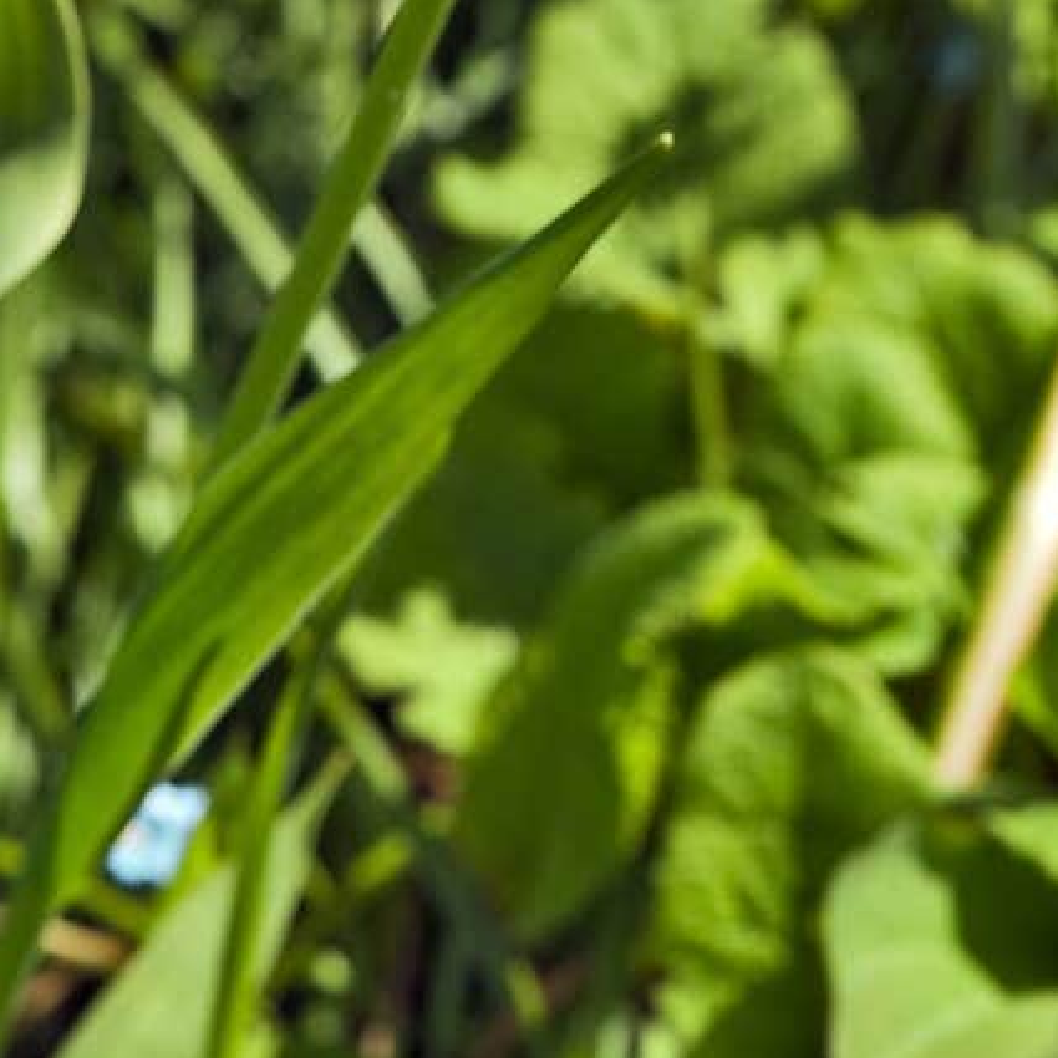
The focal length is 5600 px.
what is distance of the broad green leaf near 294,526 to the camera
Options: 549 millimeters | 179 millimeters | 960 millimeters | 314 millimeters
549 millimeters
